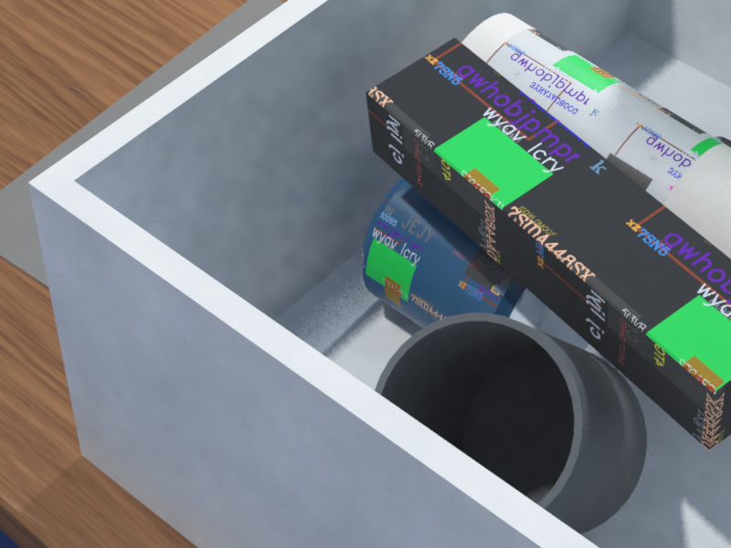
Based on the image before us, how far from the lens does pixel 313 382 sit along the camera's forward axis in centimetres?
59.0

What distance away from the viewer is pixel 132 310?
25.74 inches

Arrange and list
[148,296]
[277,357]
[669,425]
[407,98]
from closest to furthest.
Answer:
1. [277,357]
2. [148,296]
3. [407,98]
4. [669,425]

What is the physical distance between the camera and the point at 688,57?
37.15 inches

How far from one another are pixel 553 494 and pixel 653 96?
1.176ft

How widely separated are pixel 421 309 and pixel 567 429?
8.9cm

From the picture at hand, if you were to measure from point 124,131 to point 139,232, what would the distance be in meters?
0.053

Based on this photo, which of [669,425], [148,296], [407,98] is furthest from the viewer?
[669,425]

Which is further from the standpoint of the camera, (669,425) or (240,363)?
(669,425)

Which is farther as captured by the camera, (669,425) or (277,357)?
(669,425)

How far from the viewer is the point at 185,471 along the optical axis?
70.9cm

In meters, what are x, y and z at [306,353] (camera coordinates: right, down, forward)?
(-0.020, 0.027, 0.598)

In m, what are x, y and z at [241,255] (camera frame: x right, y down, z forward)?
(-0.054, -0.008, 0.773)

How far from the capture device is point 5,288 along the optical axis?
2.767 ft

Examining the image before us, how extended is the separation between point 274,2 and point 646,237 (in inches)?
15.00

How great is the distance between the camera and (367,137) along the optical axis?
806 mm

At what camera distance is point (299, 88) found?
0.740 m

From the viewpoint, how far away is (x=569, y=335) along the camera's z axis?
78.0 centimetres

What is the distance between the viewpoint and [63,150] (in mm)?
905

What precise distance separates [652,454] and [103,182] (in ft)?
0.900

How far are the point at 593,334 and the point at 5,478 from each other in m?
0.270

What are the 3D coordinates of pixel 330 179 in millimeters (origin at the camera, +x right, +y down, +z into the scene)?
(-16, -43, 800)
